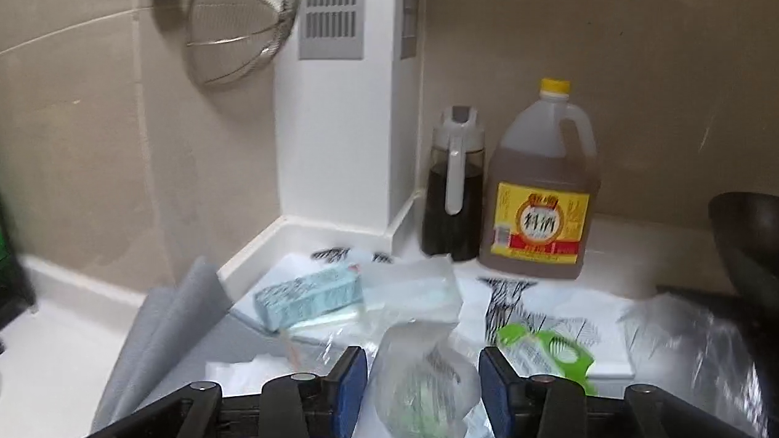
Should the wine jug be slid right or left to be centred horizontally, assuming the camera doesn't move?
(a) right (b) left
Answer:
b
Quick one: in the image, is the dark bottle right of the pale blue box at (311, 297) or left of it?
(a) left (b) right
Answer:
b
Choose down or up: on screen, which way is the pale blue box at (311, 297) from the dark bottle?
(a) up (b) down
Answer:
b
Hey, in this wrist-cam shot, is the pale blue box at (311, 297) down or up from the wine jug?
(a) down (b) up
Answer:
a
